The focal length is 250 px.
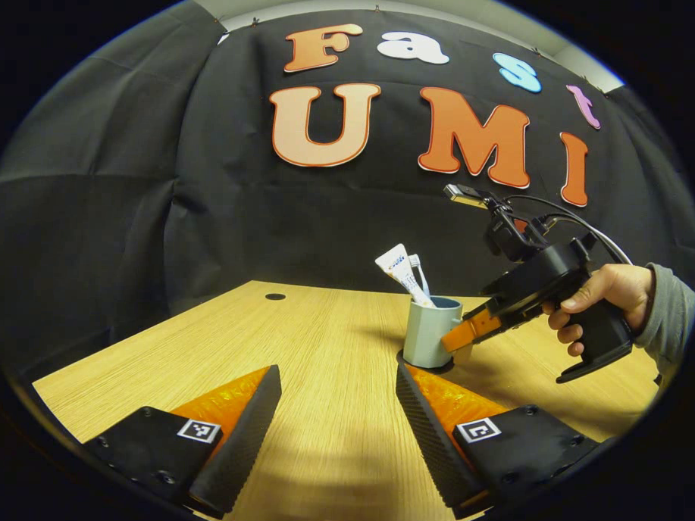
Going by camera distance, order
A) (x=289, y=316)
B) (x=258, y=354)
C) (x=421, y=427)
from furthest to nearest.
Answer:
(x=289, y=316) > (x=258, y=354) > (x=421, y=427)

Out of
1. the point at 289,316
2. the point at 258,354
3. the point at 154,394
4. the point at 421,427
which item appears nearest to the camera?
the point at 421,427

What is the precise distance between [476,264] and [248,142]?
2.662 feet

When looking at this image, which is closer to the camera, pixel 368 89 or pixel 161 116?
pixel 161 116

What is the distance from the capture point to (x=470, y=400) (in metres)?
0.089

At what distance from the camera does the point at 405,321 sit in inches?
21.15

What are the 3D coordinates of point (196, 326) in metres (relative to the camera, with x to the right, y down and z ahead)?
(-0.297, 0.149, 0.397)

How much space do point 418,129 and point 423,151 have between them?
0.077m

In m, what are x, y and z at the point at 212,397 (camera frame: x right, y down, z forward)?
(-0.066, 0.077, 0.089)

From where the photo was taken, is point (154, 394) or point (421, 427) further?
point (154, 394)

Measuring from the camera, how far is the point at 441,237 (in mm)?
652

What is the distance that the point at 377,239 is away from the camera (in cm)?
67.0

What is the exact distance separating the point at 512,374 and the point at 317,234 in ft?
1.998

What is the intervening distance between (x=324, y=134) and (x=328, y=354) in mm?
621

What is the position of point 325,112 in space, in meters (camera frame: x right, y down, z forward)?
(-0.056, -0.486, 0.578)

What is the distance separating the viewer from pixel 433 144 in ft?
1.883

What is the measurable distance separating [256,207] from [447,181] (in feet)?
1.828

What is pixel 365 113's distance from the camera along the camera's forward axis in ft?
1.857

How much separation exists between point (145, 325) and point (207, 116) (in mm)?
714

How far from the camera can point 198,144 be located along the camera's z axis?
529 millimetres

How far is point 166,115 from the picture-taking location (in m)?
0.408

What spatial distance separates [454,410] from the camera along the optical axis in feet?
0.269

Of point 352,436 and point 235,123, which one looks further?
point 235,123
